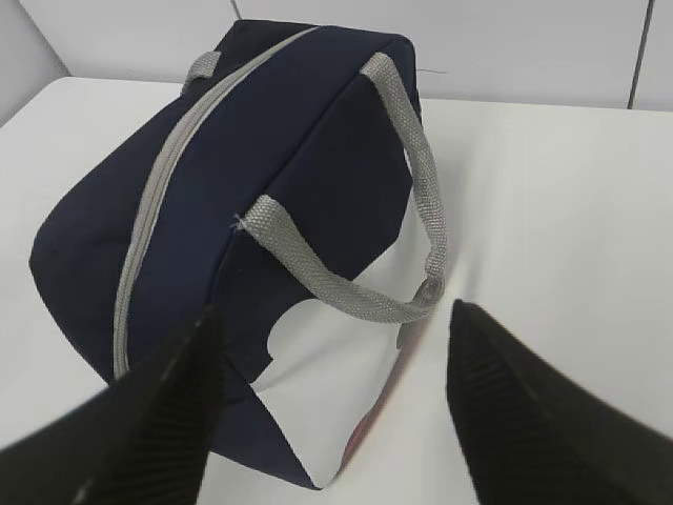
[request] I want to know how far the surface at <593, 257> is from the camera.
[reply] 40.0 cm.
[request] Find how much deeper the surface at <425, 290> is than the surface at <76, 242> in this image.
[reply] 6.5 cm.
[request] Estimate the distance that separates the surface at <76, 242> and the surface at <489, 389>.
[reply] 21.2 cm.
